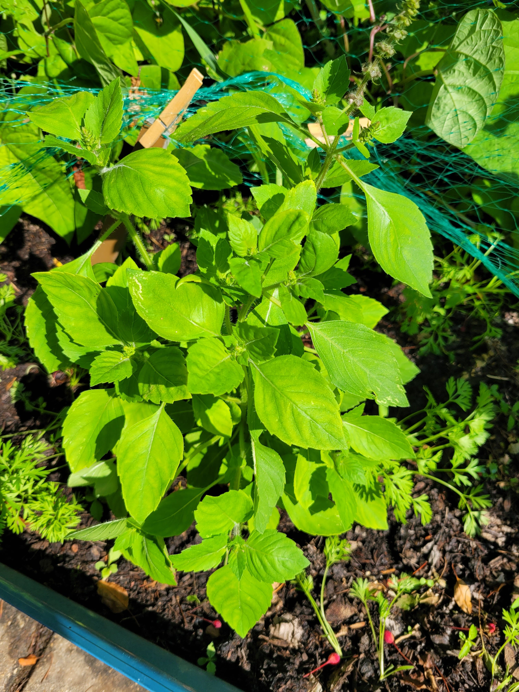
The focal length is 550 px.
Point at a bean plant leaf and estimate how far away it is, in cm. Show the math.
Position in the image: (468, 79)
Opposite edges: (449, 142), (488, 10)
Apparent size = sqrt((488 - 449)^2 + (142 - 10)^2) = 138 px
Real size: about 11.2 cm
Distance = focal length * real size / apparent size = 550 * 11.2 / 138 = 44.6 cm
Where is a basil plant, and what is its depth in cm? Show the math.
Position in the image: (233, 349)
Opposite edges: (229, 96), (241, 636)
Apparent size = sqrt((241 - 229)^2 + (636 - 96)^2) = 540 px
Real size: about 30.3 cm
Distance = focal length * real size / apparent size = 550 * 30.3 / 540 = 30.9 cm
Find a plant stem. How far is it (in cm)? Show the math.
Position in the image: (137, 241)
Opposite edges: (122, 214), (151, 268)
Apparent size = sqrt((151 - 122)^2 + (268 - 214)^2) = 61 px
Real size: about 3.8 cm
Distance = focal length * real size / apparent size = 550 * 3.8 / 61 = 34.3 cm
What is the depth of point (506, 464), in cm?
48.1
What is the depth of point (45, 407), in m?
0.470
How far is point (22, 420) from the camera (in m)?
0.465
